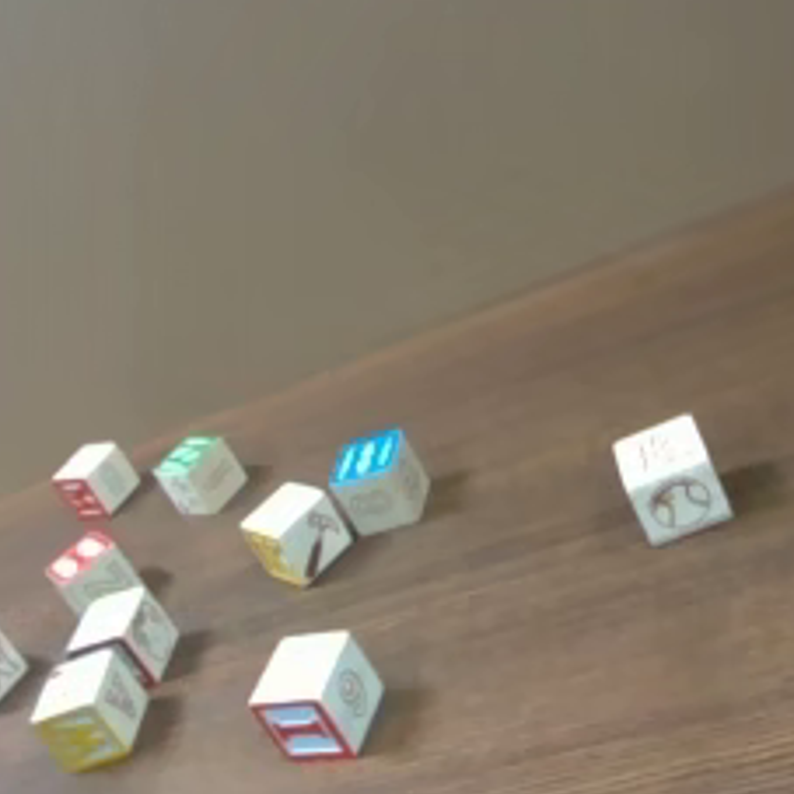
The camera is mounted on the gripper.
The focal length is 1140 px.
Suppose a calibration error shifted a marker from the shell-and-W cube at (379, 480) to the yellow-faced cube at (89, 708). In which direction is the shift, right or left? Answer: left
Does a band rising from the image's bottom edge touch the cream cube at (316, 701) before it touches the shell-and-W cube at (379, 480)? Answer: yes
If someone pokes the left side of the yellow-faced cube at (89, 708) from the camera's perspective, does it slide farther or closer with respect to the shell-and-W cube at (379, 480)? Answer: closer
